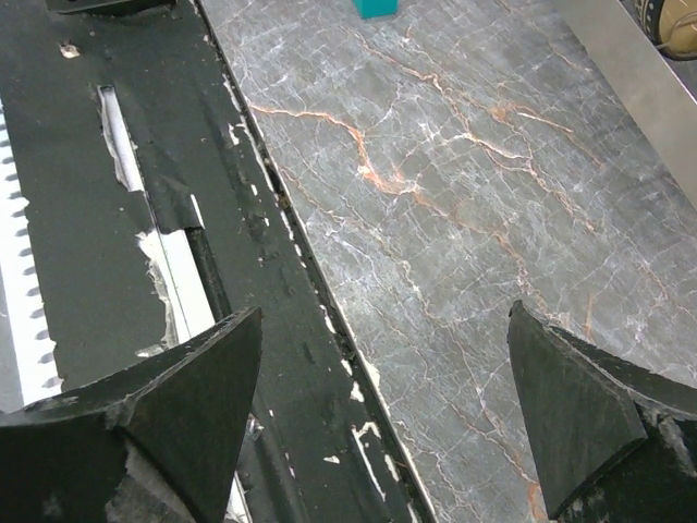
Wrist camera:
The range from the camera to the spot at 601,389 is 3.1 inches.
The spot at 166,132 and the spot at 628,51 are 9.2 inches apart.
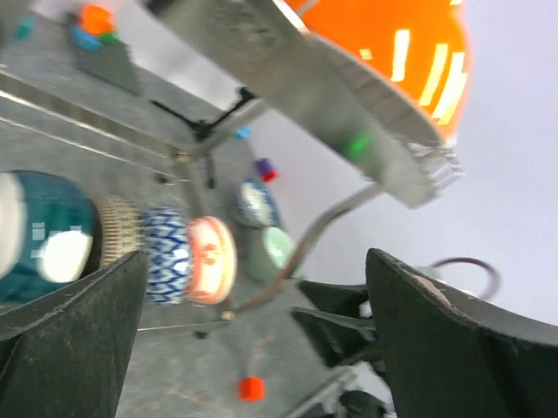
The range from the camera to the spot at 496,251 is 29.8 inches.
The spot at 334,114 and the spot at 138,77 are 25.5 inches apart.
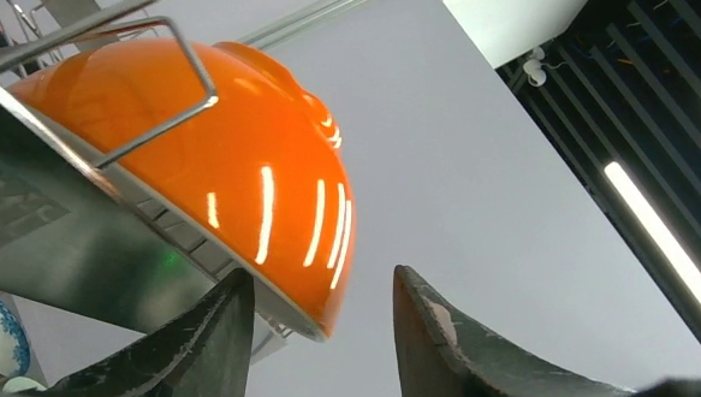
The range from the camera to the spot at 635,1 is 83.8 inches.
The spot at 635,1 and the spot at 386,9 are 63.0 inches apart.
